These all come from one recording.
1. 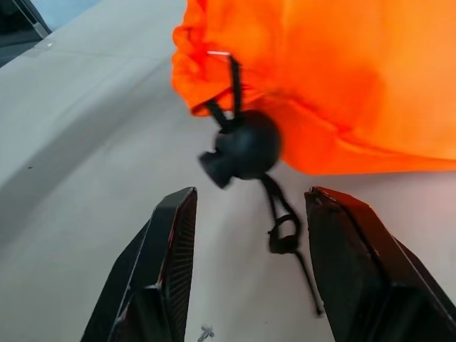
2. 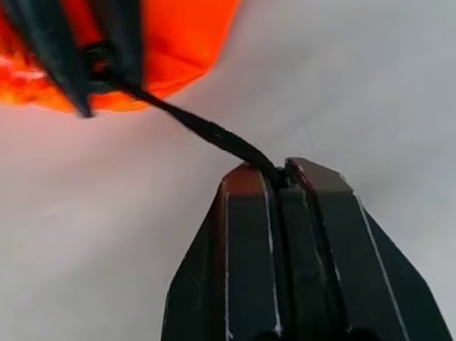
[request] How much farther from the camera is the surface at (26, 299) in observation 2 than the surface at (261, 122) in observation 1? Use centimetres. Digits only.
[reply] 9.2
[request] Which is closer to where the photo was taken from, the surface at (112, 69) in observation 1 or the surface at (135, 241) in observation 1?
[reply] surface at (135, 241) in observation 1
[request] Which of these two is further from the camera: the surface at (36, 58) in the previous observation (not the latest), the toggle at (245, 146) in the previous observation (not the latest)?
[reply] surface at (36, 58) in the previous observation (not the latest)
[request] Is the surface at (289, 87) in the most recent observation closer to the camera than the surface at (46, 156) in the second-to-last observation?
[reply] Yes
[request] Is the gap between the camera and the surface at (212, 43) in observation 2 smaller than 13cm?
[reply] No
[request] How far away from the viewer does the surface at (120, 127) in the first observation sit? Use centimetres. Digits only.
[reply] 26.9
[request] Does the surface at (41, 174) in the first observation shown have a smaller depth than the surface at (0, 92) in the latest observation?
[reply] No
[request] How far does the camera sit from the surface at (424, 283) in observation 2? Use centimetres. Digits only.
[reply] 6.8
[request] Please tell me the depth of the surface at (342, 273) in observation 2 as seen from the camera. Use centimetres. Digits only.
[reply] 6.5
